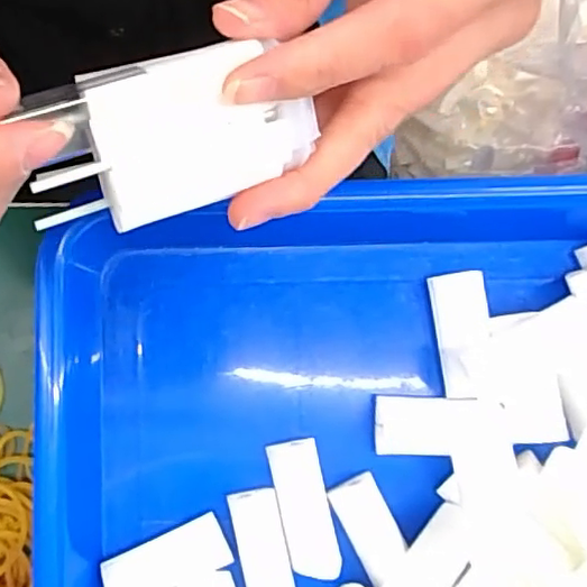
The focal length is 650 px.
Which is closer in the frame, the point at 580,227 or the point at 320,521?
the point at 320,521

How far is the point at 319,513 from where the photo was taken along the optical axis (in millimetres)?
242

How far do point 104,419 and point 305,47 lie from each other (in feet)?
0.517

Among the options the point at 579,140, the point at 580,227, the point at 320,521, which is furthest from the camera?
the point at 579,140

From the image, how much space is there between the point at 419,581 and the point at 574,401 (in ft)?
0.270

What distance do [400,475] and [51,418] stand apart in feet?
0.419

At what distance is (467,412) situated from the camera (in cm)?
24.4

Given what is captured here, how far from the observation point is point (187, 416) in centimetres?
24.6

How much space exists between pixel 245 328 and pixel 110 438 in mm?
66

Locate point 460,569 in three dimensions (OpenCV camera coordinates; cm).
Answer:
(5.5, 9.4, 23.9)

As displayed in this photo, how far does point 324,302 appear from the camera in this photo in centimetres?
25.6

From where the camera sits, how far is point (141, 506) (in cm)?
24.2

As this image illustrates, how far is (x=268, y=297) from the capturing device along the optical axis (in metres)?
0.253

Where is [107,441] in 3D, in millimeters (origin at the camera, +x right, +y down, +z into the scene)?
(-71, 56, 240)

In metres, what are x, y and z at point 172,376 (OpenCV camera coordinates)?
(-0.047, 0.032, 0.246)

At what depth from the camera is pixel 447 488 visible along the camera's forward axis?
0.249 m

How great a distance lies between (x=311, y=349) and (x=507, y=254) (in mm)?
86

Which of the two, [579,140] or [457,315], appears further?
[579,140]

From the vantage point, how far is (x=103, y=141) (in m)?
0.149

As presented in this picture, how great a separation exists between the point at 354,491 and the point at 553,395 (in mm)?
77

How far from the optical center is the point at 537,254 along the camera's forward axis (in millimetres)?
270

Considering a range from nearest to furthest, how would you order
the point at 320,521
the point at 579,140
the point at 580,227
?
the point at 320,521 < the point at 580,227 < the point at 579,140
